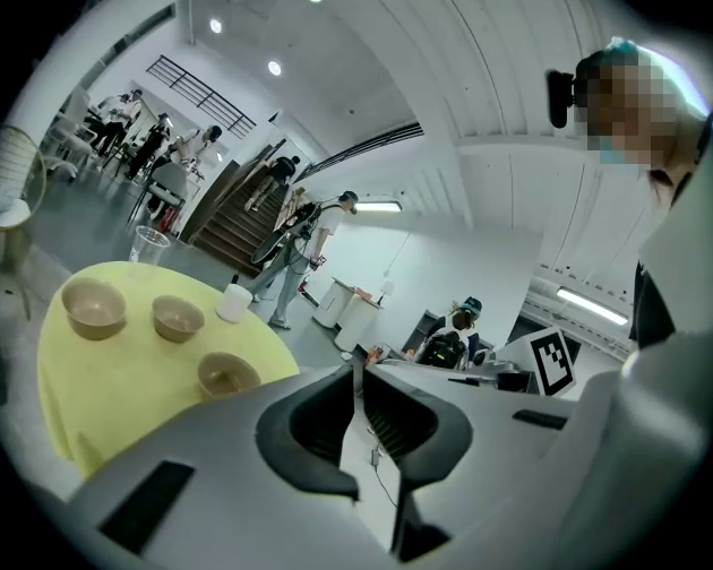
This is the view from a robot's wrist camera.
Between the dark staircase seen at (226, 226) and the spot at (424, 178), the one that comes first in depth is the spot at (424, 178).
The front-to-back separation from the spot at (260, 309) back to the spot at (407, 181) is 1.7 feet.
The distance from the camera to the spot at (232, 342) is 1.2 feet.
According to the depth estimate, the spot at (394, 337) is 7.1 feet from the camera.
